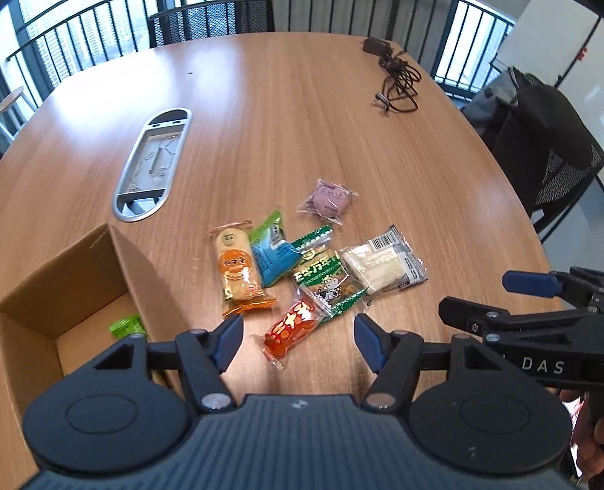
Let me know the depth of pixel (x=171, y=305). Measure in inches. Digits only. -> 9.2
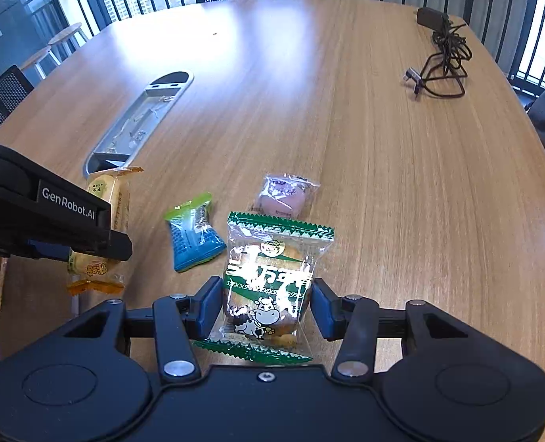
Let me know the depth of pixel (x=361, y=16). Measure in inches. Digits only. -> 20.7
